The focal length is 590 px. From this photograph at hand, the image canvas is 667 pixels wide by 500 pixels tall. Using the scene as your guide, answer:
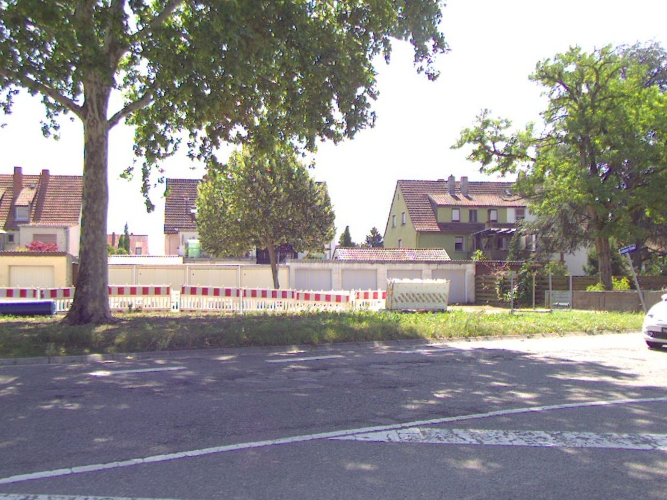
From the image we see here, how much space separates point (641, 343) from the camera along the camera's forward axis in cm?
1326

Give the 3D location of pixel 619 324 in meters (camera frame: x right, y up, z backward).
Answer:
(7.70, -1.96, -17.07)

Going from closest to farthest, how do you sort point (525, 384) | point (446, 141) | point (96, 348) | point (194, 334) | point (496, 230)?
point (525, 384) → point (96, 348) → point (194, 334) → point (446, 141) → point (496, 230)

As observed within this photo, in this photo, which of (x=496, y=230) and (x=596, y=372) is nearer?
(x=596, y=372)

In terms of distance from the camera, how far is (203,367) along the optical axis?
8526mm

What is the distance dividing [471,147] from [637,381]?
1144 inches

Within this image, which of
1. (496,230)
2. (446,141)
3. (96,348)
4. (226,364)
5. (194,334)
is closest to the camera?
(226,364)

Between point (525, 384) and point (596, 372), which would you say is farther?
point (596, 372)

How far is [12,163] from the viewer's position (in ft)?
173

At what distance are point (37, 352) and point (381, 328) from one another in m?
7.11

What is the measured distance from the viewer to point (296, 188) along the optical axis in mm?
25838

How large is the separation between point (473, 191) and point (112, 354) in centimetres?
5789

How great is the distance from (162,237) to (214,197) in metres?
28.6

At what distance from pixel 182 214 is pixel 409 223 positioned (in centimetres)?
2219

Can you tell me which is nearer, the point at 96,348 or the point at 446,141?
the point at 96,348

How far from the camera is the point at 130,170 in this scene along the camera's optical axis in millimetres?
17812

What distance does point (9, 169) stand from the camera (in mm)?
54184

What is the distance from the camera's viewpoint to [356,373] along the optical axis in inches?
332

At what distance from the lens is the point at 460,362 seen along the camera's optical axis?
32.5ft

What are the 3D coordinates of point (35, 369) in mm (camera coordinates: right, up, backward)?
(-4280, -1643, -8048)

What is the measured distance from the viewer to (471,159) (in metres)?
38.3

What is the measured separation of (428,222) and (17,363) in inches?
2099

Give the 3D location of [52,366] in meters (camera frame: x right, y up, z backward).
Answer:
(-4.12, -1.65, -8.25)
